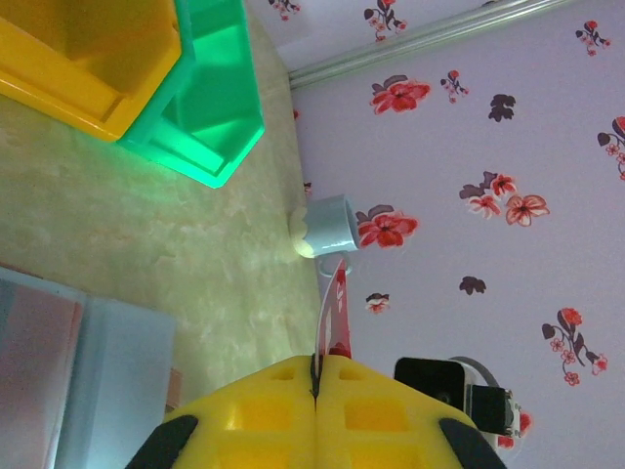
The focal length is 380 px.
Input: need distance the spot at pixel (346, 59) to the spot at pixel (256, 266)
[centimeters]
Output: around 55 cm
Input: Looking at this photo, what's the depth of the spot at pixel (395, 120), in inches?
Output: around 30 in
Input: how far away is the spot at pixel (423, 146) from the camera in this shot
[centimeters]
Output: around 74 cm
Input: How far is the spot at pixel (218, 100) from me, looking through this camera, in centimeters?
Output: around 34 cm
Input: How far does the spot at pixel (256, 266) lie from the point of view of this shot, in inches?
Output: around 18 in
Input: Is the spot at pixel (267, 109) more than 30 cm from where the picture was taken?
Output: yes
